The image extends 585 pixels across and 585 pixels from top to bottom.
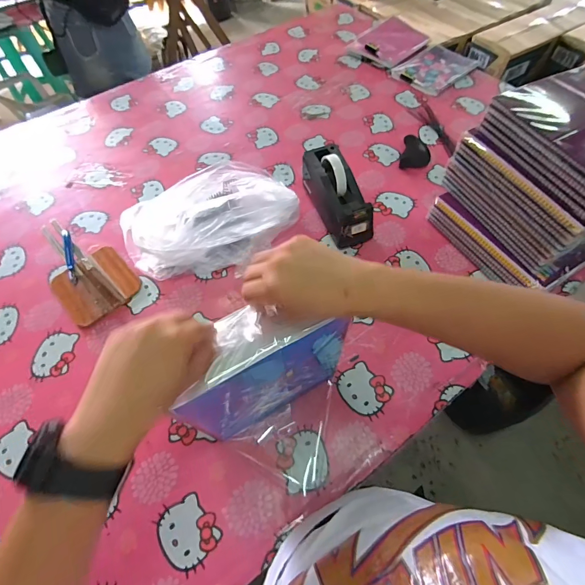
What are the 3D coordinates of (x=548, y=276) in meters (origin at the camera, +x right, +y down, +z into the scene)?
(0.432, -0.027, 0.581)

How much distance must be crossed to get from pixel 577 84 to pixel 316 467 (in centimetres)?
72.7

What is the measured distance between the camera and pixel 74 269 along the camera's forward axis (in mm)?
553

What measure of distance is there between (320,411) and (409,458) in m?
0.880

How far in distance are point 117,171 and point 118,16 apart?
105.5cm

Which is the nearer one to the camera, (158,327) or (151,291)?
(158,327)

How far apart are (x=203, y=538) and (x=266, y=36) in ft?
4.542

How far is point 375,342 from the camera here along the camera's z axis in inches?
23.34

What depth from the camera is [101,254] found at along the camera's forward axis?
2.291 feet

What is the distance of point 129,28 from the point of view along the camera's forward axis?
147.8cm

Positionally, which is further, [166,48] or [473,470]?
[166,48]

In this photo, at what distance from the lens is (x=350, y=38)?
3.655 feet

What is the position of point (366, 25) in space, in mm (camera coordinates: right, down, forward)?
(248, -893, 1149)

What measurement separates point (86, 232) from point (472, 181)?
0.782m

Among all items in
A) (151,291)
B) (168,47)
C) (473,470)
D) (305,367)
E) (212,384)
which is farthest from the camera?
(168,47)

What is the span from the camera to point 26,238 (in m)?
0.738

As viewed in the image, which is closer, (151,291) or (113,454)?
(113,454)

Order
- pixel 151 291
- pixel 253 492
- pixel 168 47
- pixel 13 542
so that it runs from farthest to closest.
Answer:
pixel 168 47 > pixel 151 291 > pixel 253 492 > pixel 13 542

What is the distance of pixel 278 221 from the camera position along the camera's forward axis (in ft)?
2.190

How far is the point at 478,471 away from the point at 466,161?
1.108m

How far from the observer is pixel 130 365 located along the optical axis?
0.247 metres

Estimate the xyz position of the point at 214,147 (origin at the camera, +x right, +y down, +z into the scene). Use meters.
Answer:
(-0.198, -0.367, 0.872)

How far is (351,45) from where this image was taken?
3.429 ft
